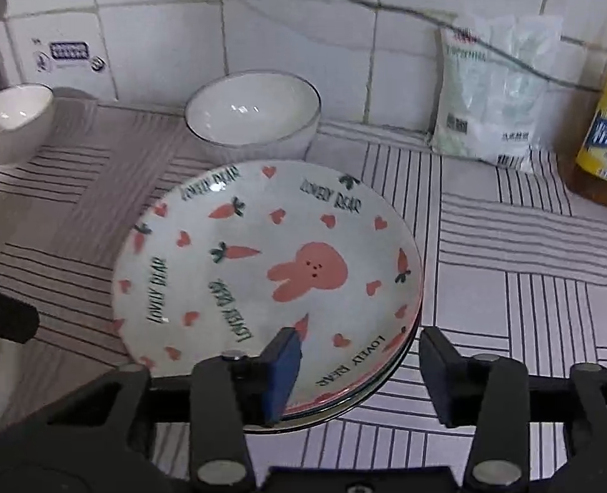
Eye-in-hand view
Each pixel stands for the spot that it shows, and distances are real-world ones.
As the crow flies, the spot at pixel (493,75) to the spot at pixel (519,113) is 4.2 centimetres.
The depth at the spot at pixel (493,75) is 35.1 centimetres.
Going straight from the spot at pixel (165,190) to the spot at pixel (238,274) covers 14.1 centimetres.
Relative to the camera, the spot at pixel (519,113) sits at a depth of 36.3 centimetres.
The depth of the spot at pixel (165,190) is 40.6 centimetres.
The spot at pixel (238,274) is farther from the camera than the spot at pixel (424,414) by 4.5 centimetres.
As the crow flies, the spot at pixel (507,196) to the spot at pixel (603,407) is 36.0 centimetres.
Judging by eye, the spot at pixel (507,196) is 39.2 centimetres from the camera.
